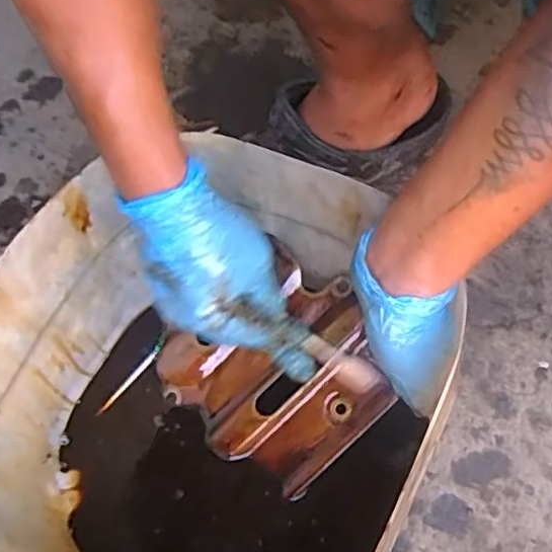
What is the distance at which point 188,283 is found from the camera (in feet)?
1.349

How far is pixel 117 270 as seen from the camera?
523mm

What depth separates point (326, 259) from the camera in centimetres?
50.5

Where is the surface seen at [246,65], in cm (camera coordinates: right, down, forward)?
(-2.6, -22.1, 74.3)

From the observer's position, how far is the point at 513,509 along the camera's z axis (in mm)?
448

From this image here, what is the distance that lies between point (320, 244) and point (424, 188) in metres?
0.155

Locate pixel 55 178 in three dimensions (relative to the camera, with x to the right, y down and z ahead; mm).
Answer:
(-208, -86, 662)

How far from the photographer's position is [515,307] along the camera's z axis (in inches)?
20.89

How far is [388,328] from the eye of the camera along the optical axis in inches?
14.56

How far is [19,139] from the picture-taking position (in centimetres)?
70.0

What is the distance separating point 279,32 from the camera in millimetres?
734

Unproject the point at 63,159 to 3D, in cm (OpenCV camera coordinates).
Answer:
(-20.2, -10.6, 67.1)

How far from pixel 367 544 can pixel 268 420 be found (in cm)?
11.9

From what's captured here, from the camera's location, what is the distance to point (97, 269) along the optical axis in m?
0.502
